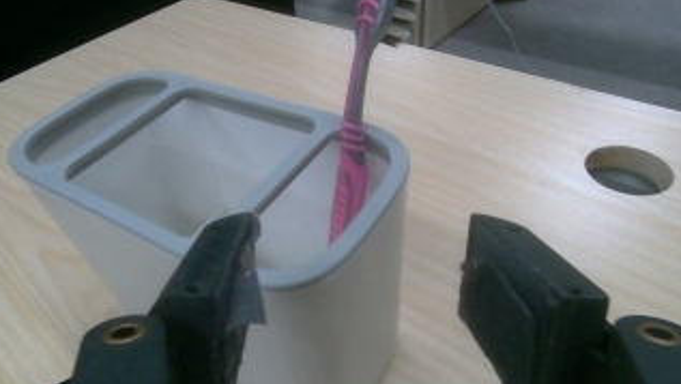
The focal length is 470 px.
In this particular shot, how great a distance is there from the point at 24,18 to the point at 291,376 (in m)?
0.863

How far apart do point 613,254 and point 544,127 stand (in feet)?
0.398

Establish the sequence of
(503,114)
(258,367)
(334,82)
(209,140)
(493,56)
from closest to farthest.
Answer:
(258,367)
(209,140)
(503,114)
(334,82)
(493,56)

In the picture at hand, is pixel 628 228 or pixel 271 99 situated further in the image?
pixel 628 228

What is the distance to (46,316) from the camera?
256 millimetres

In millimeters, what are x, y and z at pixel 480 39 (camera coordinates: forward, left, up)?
(1833, -528, 578)

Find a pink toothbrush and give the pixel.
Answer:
(357, 110)

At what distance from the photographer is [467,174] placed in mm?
321

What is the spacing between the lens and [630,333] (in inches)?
2.62

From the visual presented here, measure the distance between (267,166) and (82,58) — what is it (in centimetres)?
40.9

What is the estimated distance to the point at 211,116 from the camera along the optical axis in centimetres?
20.9

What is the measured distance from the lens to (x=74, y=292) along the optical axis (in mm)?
267

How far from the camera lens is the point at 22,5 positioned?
0.753m

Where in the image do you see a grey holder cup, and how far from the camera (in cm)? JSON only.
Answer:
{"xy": [319, 344], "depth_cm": 14.5}

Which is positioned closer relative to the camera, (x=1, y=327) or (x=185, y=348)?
(x=185, y=348)

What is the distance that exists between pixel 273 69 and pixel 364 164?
311 millimetres

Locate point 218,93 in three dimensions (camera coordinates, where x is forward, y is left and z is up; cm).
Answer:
(19.7, 5.2, 4.2)

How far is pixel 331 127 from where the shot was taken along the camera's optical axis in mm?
169

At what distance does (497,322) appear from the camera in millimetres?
84
